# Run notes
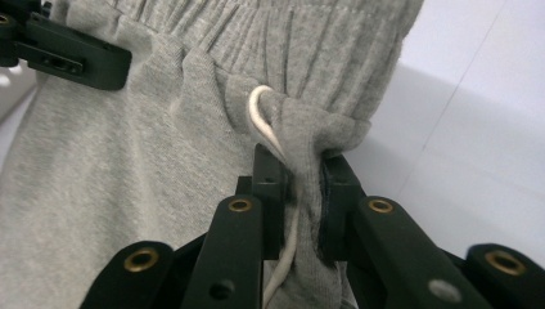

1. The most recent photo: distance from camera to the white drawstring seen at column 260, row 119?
Roughly 0.09 m
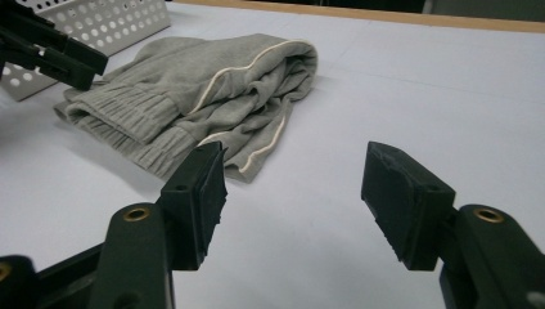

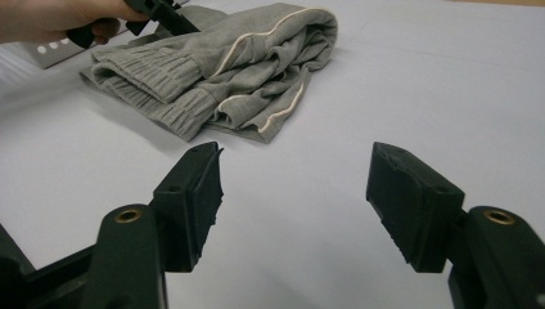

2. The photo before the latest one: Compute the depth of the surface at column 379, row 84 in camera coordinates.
Roughly 0.29 m
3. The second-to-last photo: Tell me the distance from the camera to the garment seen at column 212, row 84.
Roughly 0.24 m
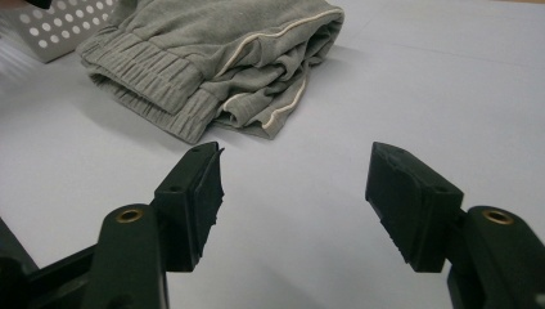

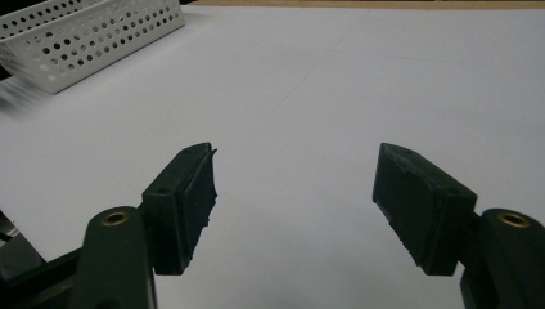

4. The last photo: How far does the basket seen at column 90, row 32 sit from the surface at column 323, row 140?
Roughly 0.39 m
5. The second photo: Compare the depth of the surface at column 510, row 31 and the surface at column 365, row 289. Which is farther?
The surface at column 510, row 31
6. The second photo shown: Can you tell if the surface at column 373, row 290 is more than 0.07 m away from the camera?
Yep
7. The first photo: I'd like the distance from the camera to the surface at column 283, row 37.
Roughly 0.09 m
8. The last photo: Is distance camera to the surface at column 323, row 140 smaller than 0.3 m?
Yep
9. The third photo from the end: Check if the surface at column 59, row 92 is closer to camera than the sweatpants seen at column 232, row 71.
Nope
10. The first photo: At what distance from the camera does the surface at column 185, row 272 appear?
Roughly 0.06 m
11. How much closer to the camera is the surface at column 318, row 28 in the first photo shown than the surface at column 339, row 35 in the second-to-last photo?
0.24 m
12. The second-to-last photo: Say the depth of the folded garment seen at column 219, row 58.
Roughly 0.24 m
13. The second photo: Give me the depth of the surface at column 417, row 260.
Roughly 0.08 m
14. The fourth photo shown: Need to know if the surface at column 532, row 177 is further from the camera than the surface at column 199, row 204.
Yep
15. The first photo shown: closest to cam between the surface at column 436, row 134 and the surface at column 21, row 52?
The surface at column 21, row 52
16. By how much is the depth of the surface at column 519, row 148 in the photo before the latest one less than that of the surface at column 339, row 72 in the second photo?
0.13 m
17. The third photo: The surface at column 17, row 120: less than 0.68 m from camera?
Yep
